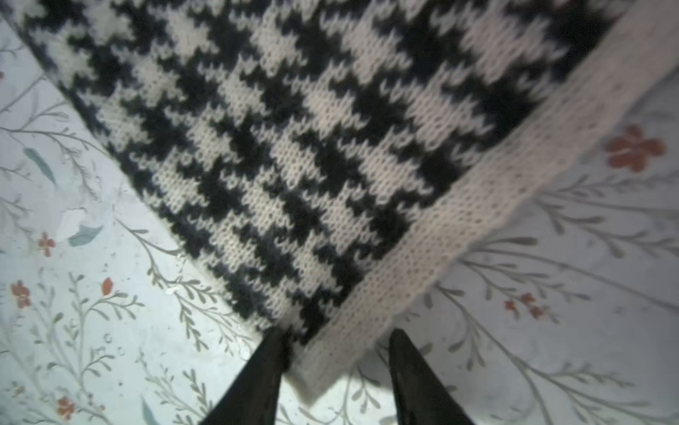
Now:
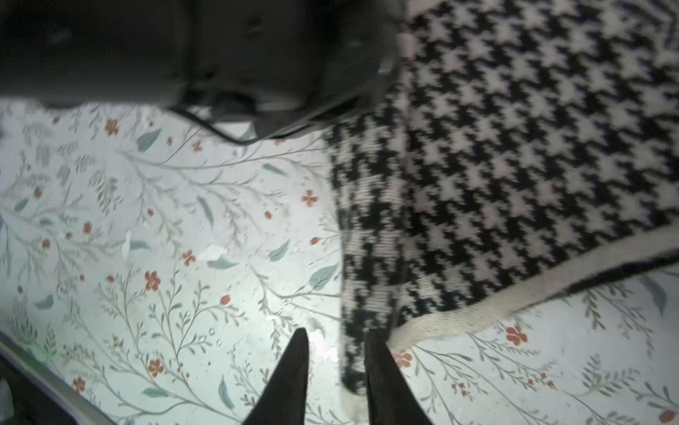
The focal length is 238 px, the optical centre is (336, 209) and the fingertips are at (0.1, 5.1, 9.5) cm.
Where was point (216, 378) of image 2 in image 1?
[135, 401]
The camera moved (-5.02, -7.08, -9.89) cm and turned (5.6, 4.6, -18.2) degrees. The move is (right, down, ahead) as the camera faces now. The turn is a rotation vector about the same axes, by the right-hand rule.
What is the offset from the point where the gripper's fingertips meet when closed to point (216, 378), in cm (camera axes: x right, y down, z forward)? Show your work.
Match in image 1: (135, 401)
Lens distortion: small
Corrected for the turn = (135, 401) rotated by (-5.6, -4.6, 18.2) degrees = (17, 371)
Shift in x = 17 - 216 = -199 px
Pixels from centre = 17 - 336 = -319 px
Depth = (focal length * move right - pixels from centre * move ahead) / shift = (238 * (-5.02) - (-319) * (-9.89)) / (-199) = (-1194.76 - 3154.91) / (-199) = -4349.67 / (-199) = 21.9 cm
Right of the camera: about -11.1 cm
Down from the camera: about 14.6 cm
Offset = (right, down, depth) - fingertips = (-11.1, 14.6, 21.9) - (0.1, 5.1, 9.5) = (-11.2, 9.5, 12.4) cm
If I closed now, would that point be between the fingertips? no
